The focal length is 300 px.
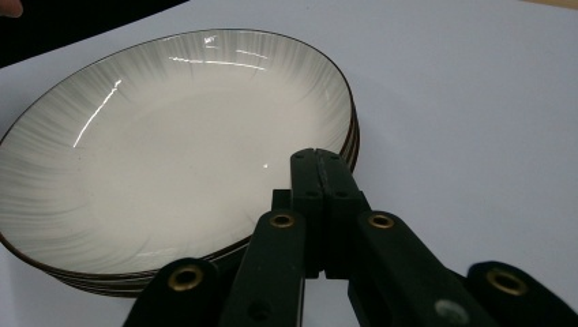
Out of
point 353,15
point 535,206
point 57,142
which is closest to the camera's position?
point 535,206

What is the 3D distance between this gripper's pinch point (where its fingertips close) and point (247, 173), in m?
0.071

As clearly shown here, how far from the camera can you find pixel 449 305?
4.5cm

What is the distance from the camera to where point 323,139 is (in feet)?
0.548

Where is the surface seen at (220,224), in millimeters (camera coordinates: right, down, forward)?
(-35, 31, 151)

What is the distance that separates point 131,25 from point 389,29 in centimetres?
31.2

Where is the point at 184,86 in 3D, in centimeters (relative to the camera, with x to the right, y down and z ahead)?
(-7.7, -5.7, 22.1)

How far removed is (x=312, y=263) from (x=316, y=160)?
3.5cm

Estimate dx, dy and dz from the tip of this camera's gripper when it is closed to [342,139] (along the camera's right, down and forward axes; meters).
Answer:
(0.017, -0.018, 0.031)

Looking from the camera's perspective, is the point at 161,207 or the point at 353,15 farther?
the point at 353,15

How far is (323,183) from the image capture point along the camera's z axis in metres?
0.084

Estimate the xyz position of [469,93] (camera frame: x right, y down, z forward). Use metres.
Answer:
(0.131, -0.050, 0.212)

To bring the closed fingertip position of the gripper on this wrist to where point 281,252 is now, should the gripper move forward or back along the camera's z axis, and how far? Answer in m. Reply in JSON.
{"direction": "back", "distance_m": 0.053}

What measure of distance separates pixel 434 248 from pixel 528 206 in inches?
2.19

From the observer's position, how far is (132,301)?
0.128 m

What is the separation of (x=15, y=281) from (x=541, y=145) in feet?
0.974

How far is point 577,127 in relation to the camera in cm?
17.9

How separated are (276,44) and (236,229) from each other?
12.7cm

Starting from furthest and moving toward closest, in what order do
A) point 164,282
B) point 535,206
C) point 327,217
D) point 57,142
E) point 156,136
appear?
point 156,136 > point 57,142 > point 535,206 > point 327,217 > point 164,282

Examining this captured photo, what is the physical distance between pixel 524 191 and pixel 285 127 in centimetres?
13.6

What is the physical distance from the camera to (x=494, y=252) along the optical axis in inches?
5.26

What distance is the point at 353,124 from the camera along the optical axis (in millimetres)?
135

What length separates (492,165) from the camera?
167mm

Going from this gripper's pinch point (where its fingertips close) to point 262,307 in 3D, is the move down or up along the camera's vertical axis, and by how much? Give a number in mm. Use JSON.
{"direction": "down", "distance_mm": 17}

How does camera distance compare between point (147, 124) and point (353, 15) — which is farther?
point (353, 15)

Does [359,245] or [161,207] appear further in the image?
[161,207]

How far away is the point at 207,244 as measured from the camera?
13.6 centimetres
